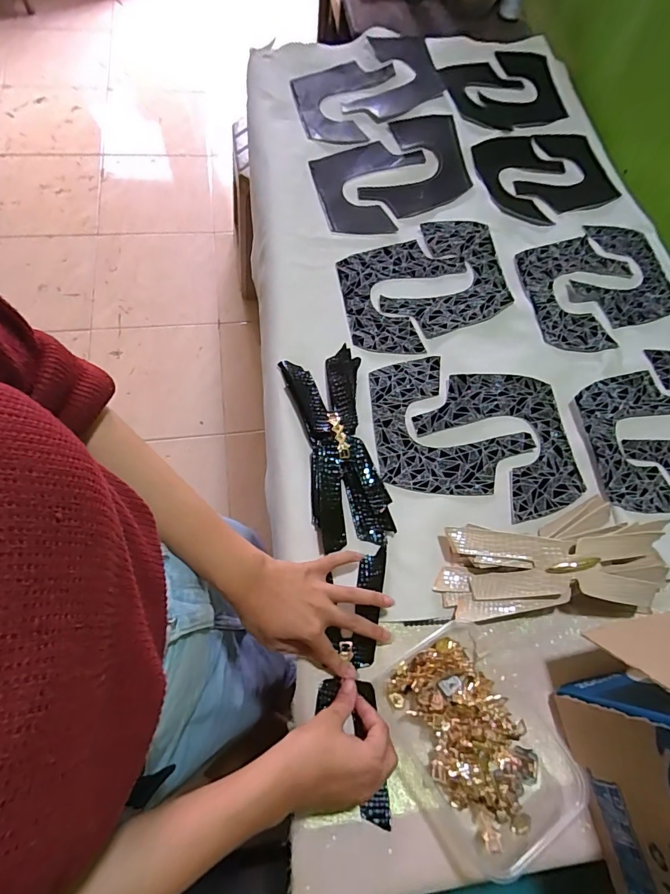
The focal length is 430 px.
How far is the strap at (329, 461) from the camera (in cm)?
50.7
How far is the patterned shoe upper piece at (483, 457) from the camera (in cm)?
53.0
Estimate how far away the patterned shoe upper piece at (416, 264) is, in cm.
61.2
